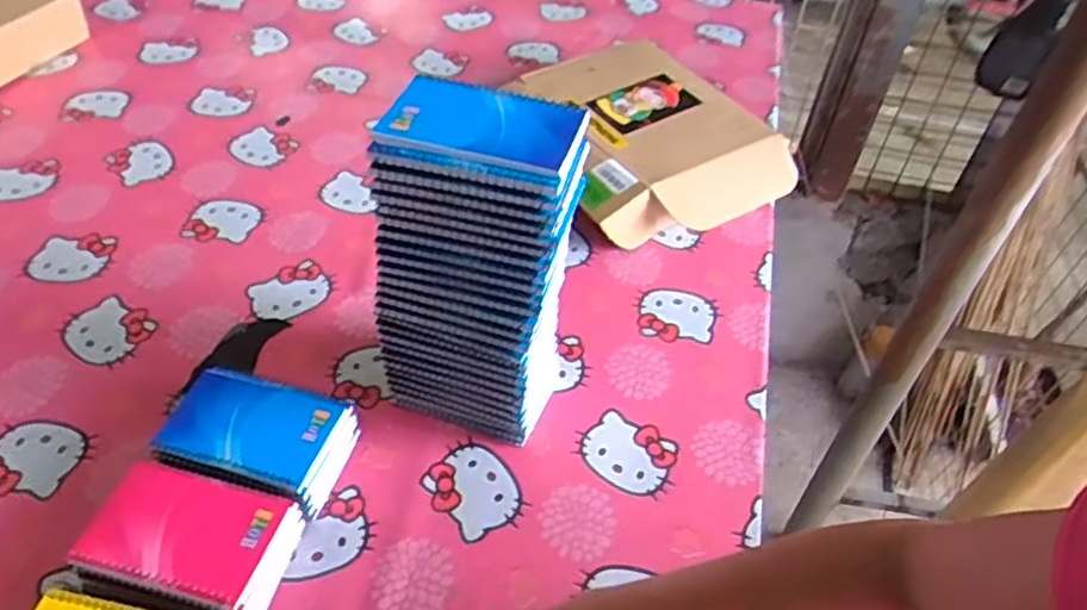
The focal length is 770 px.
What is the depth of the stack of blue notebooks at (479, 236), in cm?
62.9
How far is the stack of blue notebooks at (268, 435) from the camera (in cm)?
64.5
